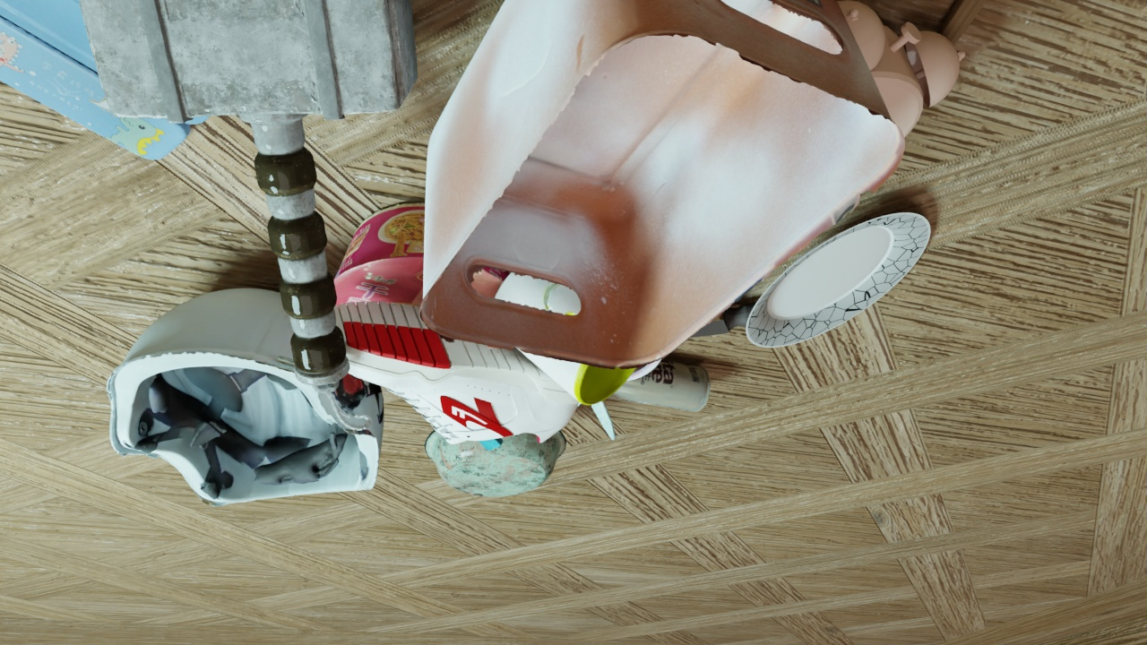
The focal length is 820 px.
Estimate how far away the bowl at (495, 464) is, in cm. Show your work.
Edges: (425, 450), (564, 450)
True size ≈ 15.4 cm
Size in the image = 564 − 425 = 139 px
Distance from the camera = focal length × true size / size in the image = 820 × 15.4 / 139 = 90.8 cm
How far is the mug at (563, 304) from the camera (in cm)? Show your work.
Edges: (512, 273), (608, 397)
True size ≈ 12.9 cm
Size in the image = √((608 − 512)² + (397 − 273)²) = 157 px
Distance from the camera = focal length × true size / size in the image = 820 × 12.9 / 157 = 67.4 cm
